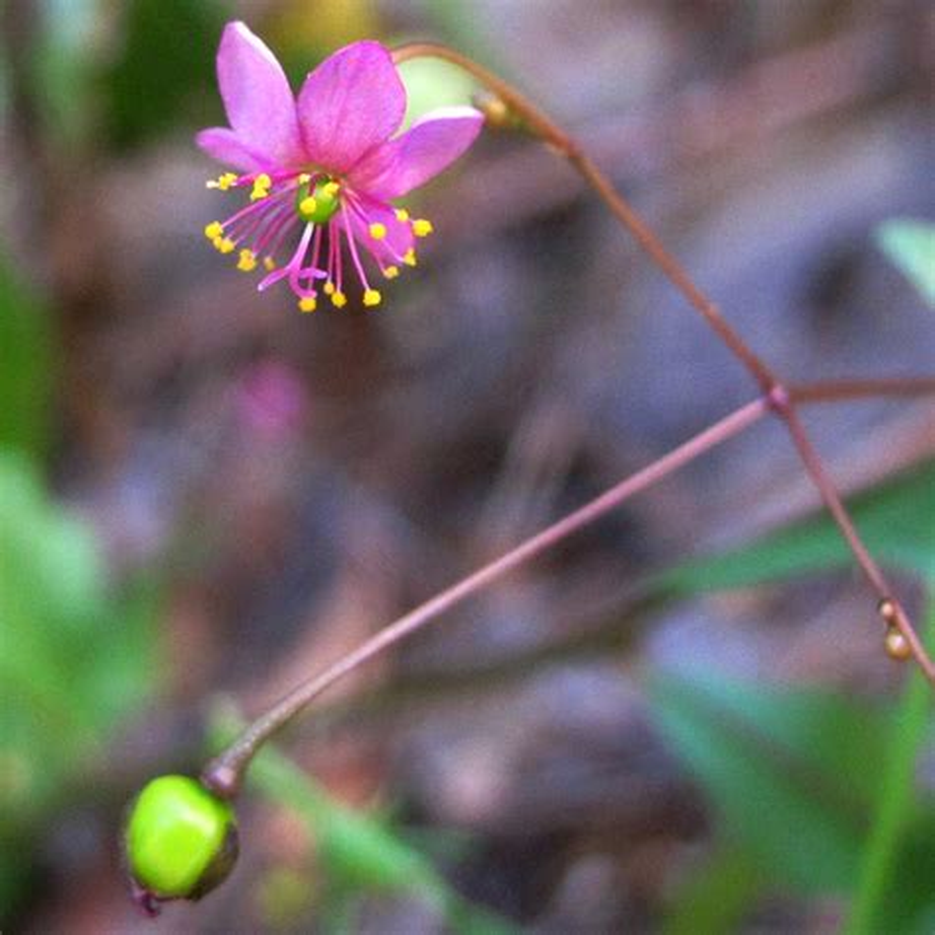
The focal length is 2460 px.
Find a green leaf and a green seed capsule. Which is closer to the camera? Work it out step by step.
Green leaf: at (778, 772), depth ≈ 10.6 cm
Green seed capsule: at (178, 841), depth ≈ 7.6 cm
Comparison: 7.6 < 10.6
Closer to the camera: green seed capsule
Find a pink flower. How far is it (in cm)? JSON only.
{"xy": [324, 166], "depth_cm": 8.5}
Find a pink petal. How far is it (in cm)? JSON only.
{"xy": [257, 95], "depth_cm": 8.1}
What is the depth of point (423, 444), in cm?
14.3
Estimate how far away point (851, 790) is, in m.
0.105
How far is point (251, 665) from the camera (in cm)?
13.4
